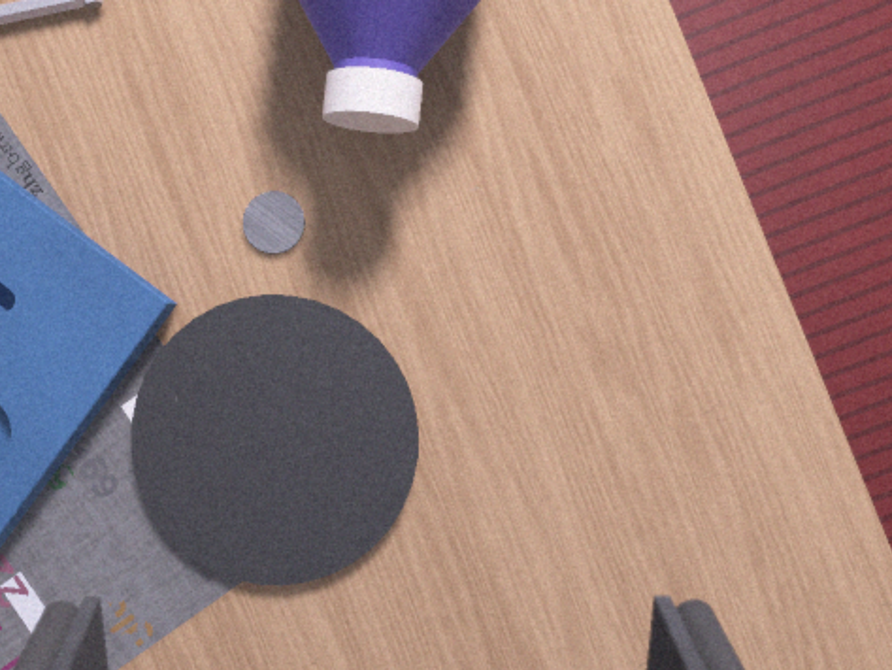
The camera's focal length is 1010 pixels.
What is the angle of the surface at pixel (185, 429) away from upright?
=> 90 degrees
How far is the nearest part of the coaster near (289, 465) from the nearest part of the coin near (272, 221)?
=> 0.6 in
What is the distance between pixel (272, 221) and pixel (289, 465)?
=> 3.3 in
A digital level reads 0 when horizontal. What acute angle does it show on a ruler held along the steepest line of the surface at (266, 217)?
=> 0 degrees
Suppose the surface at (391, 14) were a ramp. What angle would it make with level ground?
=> 36 degrees
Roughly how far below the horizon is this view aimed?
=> 89 degrees
